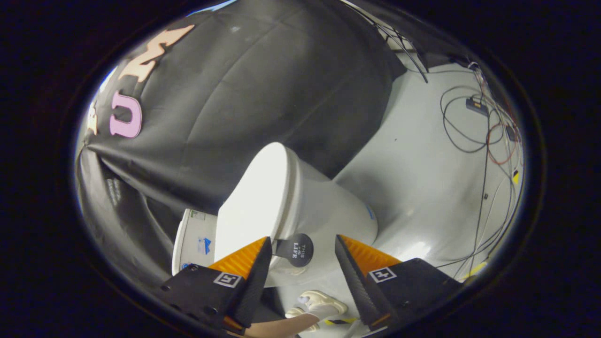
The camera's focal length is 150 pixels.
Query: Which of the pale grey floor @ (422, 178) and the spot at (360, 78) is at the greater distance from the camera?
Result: the spot at (360, 78)
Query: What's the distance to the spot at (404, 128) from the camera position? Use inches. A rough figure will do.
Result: It's about 13 inches away.
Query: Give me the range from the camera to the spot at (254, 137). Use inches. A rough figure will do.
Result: 17 inches.
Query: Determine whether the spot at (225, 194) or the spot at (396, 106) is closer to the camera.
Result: The spot at (396, 106).
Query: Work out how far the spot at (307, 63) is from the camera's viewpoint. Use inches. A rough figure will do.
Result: Roughly 12 inches.
